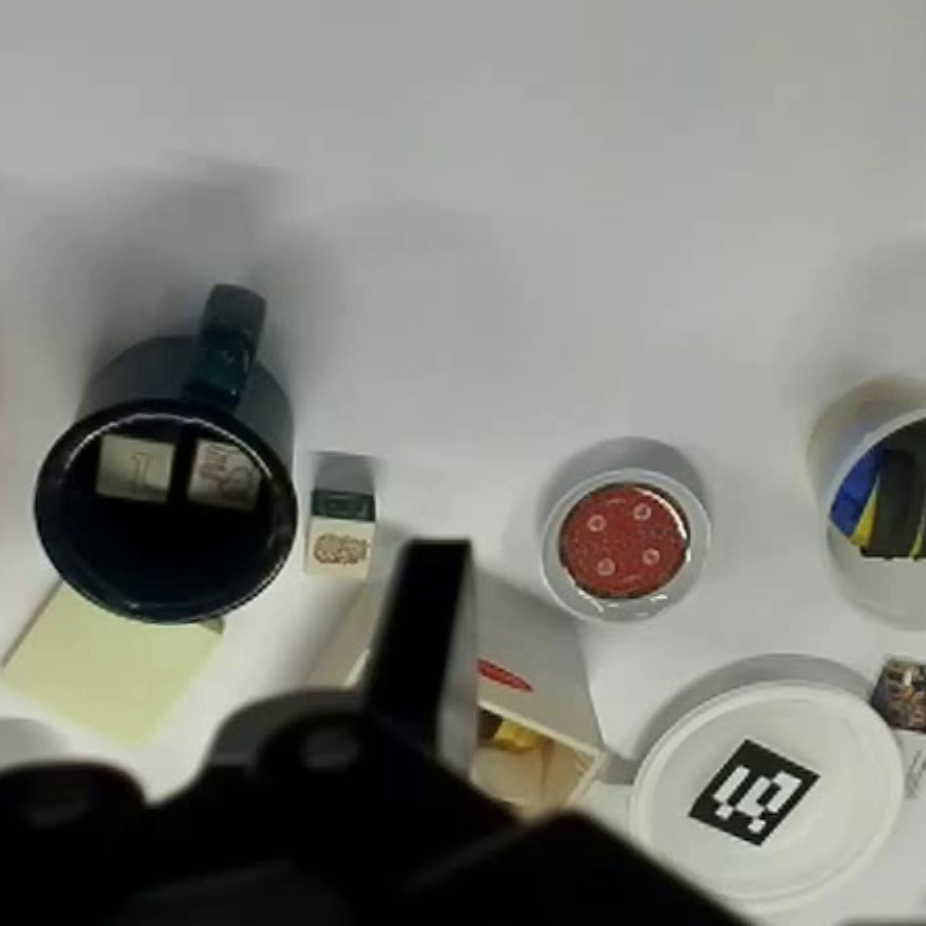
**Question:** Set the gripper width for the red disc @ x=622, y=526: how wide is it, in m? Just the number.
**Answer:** 0.063

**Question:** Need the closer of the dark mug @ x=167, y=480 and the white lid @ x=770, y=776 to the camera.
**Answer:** dark mug

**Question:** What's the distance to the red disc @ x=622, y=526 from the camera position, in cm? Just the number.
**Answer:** 75.4

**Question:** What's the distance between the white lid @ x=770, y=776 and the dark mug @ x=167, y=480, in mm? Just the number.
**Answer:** 366

